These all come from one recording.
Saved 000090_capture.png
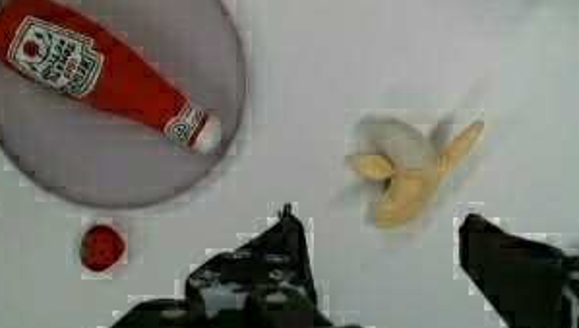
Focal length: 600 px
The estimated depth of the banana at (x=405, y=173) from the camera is 57.4 centimetres.
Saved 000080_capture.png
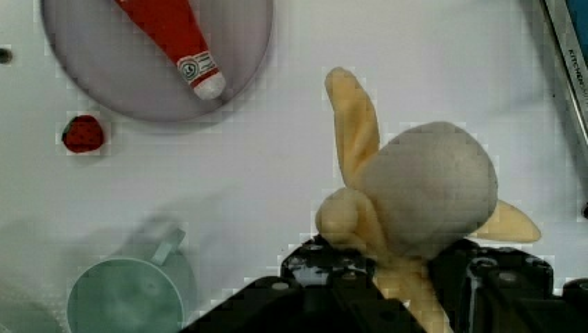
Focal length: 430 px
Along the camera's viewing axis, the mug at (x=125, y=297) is 46.7 centimetres out.
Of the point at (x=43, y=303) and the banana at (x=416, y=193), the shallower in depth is the banana at (x=416, y=193).
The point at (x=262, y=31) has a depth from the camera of 48.4 centimetres.
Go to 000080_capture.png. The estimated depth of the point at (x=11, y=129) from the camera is 48.8 centimetres.
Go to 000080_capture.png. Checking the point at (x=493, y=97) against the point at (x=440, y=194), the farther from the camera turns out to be the point at (x=493, y=97).
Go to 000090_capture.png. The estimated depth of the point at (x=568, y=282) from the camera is 12.6 centimetres.
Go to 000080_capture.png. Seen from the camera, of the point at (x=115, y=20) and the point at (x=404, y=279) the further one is the point at (x=115, y=20).
